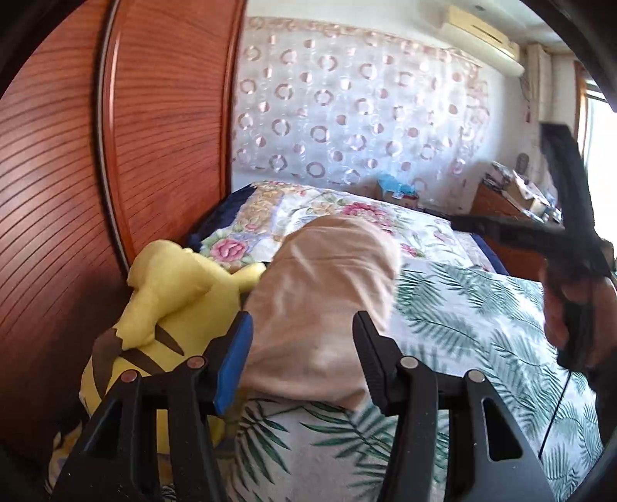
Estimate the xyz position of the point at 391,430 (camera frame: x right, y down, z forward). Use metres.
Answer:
(0.075, 0.140, 0.151)

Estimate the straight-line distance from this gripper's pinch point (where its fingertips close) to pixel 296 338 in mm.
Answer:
67

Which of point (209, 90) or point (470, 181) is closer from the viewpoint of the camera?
point (209, 90)

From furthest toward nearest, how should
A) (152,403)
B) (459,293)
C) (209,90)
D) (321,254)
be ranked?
(209,90), (459,293), (321,254), (152,403)

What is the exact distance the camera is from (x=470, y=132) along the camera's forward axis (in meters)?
1.477

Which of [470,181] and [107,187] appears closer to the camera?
[107,187]

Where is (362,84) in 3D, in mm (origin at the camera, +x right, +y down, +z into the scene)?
(487, -1385, 1468)

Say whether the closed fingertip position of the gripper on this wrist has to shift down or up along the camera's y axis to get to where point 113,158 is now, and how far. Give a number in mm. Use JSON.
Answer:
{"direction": "up", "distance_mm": 276}

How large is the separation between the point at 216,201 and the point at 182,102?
1.694ft

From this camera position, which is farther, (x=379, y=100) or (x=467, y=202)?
(x=467, y=202)

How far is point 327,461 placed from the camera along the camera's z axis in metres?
0.130

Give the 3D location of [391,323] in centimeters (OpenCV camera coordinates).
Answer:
(10.2, 7.0, 25.0)

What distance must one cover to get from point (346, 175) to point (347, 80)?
822 mm

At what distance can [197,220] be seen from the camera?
0.903 metres

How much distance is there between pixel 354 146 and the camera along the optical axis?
69.46 inches

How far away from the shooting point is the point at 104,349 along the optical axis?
21.7cm

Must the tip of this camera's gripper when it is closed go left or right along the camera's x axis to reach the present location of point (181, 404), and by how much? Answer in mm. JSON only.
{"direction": "left", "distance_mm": 35}

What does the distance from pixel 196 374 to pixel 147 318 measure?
0.903 ft

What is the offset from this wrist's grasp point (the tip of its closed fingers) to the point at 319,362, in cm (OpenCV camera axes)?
(1.5, 4.6, 4.9)

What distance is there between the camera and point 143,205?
560 millimetres

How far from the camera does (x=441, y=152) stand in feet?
5.397

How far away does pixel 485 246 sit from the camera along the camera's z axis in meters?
1.136

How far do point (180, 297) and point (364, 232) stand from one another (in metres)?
0.278

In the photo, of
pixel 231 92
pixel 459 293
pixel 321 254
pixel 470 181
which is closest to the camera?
pixel 321 254

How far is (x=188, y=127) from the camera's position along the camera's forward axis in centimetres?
67.9

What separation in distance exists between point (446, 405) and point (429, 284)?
0.944ft

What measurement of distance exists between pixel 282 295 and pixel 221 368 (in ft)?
0.526
